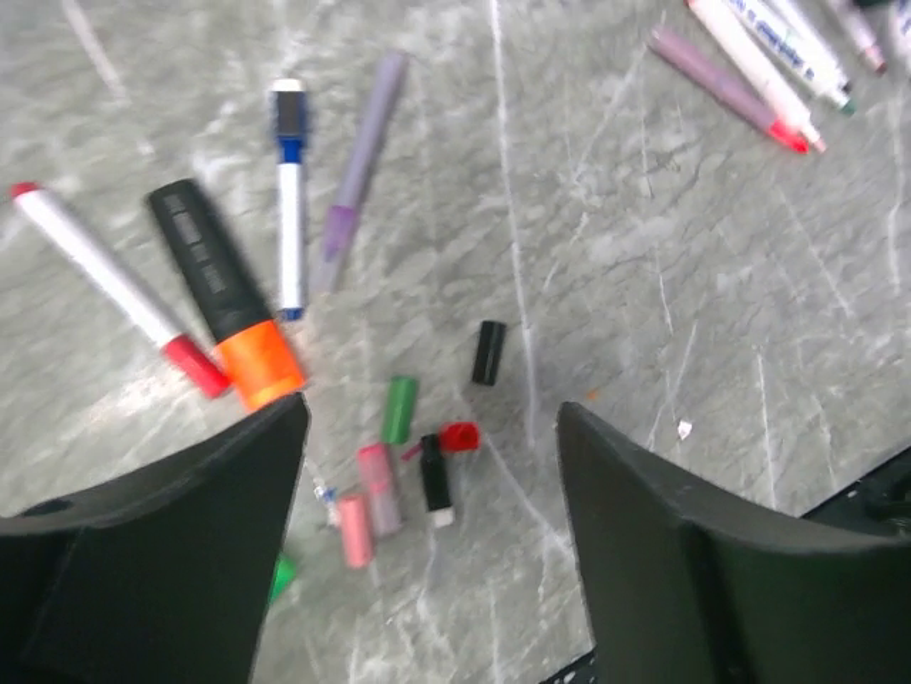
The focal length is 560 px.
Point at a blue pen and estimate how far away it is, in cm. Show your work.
Pixel: (289, 89)
Edge pixels: (288, 78), (296, 319)
Size in pixels = √((296 − 288)² + (319 − 78)²) = 241 px
True size ≈ 11.0 cm
Depth = focal length × true size / size in pixels = 560 × 11.0 / 241 = 25.6 cm
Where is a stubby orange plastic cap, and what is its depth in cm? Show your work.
Pixel: (261, 366)
Edge pixels: (232, 380), (289, 349)
Size in pixels = √((289 − 232)² + (380 − 349)²) = 65 px
True size ≈ 2.7 cm
Depth = focal length × true size / size in pixels = 560 × 2.7 / 65 = 23.3 cm
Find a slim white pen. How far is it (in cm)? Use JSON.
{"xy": [763, 74], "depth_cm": 29.1}
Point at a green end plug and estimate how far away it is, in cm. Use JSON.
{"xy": [286, 577], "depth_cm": 24.4}
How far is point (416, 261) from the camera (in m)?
0.268
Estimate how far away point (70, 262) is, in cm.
24.6
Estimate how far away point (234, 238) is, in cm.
25.7
